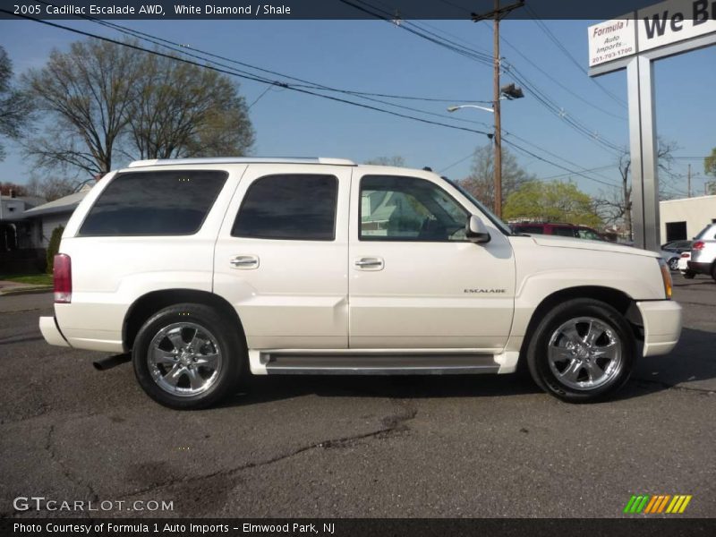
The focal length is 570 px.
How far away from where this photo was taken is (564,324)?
437cm

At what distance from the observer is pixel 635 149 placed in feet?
63.9

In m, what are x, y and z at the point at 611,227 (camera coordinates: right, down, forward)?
(26.49, -4.25, 59.28)

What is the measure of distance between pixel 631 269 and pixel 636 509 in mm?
2095

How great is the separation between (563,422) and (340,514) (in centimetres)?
198

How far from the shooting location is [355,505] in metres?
2.91

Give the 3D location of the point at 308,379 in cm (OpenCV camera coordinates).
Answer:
(-46, 103, 527)

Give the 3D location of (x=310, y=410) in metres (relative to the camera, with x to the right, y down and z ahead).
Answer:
(-0.37, 1.09, 4.36)

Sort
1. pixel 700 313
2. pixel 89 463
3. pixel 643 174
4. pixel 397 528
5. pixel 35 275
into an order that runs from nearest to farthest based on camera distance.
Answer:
pixel 397 528 < pixel 89 463 < pixel 700 313 < pixel 643 174 < pixel 35 275

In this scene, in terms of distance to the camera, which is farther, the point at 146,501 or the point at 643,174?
the point at 643,174

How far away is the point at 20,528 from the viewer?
106 inches

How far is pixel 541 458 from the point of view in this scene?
3447 mm

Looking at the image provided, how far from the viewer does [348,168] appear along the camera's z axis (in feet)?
15.1

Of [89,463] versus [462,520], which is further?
[89,463]

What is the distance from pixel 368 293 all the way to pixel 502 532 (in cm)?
200

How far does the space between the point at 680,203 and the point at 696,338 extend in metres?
40.6

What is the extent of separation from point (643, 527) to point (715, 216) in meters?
42.4

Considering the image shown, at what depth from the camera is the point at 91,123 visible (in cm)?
3588

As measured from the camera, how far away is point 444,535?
8.63ft

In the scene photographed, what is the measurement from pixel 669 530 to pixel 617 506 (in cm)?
26

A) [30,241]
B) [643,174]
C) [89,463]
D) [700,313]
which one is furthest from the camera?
[30,241]

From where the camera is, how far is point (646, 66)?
1905cm

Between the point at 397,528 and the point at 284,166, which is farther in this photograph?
the point at 284,166
